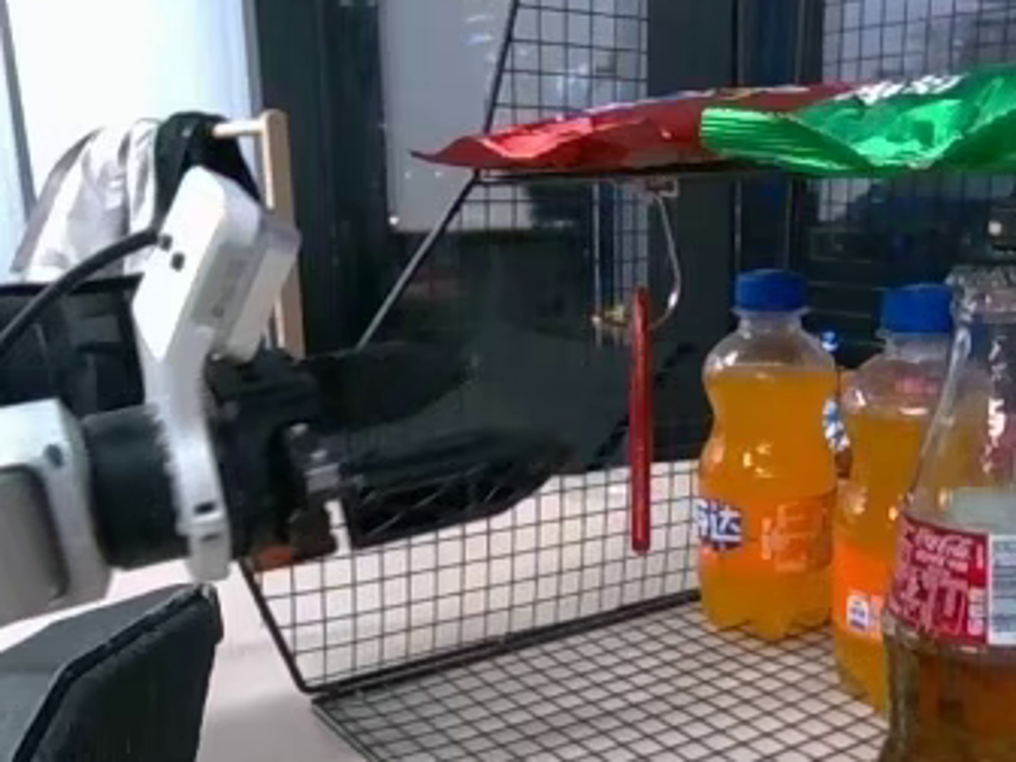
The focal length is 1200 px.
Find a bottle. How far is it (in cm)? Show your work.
Position in the image: (763, 503)
Edge pixels: (758, 632), (776, 270)
Apparent span = √((776 - 758)² + (632 - 270)²) = 362 px
True span ≈ 15.8 cm
Distance from the camera = focal length · true span / apparent span = 1200 · 15.8 / 362 = 52.4 cm
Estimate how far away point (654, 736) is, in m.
0.45
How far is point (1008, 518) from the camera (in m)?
0.33
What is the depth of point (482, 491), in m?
0.38
